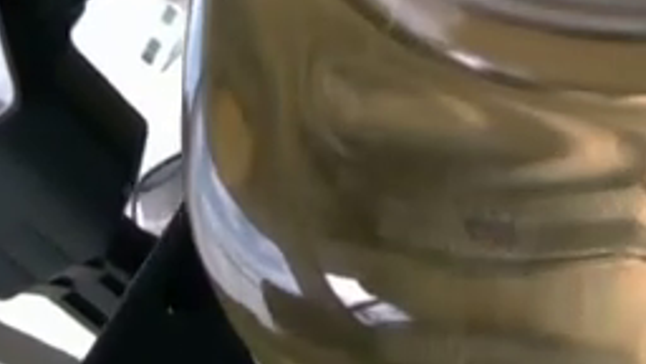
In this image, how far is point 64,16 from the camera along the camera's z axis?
0.28m

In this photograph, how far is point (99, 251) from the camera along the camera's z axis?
13.17 inches

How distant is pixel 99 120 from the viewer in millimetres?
319

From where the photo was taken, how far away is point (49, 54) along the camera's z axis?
0.29m

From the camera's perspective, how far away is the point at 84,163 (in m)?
0.32

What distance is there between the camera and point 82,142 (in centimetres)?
31.6

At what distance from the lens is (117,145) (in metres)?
0.33

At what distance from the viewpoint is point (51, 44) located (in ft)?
0.93

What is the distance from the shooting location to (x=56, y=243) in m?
0.33
